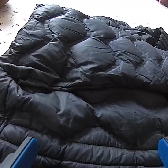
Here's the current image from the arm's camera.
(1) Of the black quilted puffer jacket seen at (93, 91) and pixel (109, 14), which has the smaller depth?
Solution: That's the black quilted puffer jacket seen at (93, 91).
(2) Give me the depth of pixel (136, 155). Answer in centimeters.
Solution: It's about 14.1 cm away.
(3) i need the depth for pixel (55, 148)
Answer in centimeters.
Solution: It's about 12.5 cm away.
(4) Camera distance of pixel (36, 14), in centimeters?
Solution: About 23.0 cm.
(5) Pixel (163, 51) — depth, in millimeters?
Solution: Close to 288 mm.
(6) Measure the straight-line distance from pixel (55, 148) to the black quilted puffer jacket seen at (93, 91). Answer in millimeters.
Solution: 87 mm or so.
